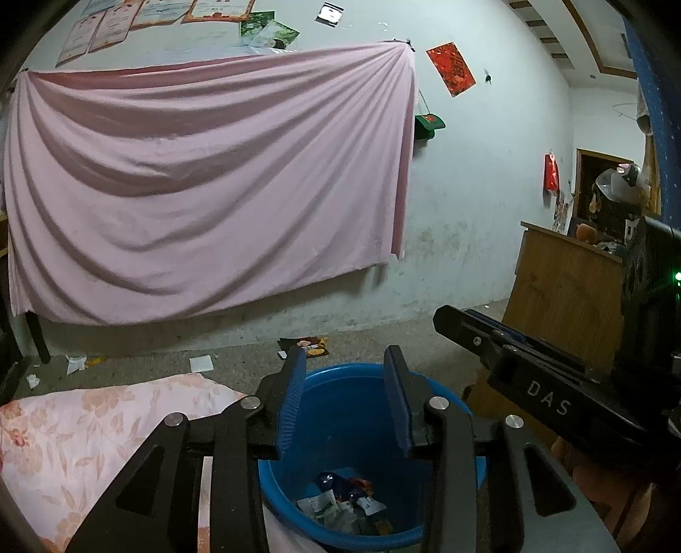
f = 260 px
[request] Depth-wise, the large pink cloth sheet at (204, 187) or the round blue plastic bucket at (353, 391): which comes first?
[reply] It's the round blue plastic bucket.
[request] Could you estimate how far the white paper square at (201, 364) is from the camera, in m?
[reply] The white paper square at (201, 364) sits about 0.931 metres away.
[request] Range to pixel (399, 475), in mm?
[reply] 370 millimetres, roughly.
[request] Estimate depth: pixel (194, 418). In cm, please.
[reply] I'd say 20.4 centimetres.
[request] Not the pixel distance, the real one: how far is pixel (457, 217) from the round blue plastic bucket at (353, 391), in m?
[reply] approx 1.367 metres
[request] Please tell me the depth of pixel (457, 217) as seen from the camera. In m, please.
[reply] The camera is 1.416 metres from pixel (457, 217).
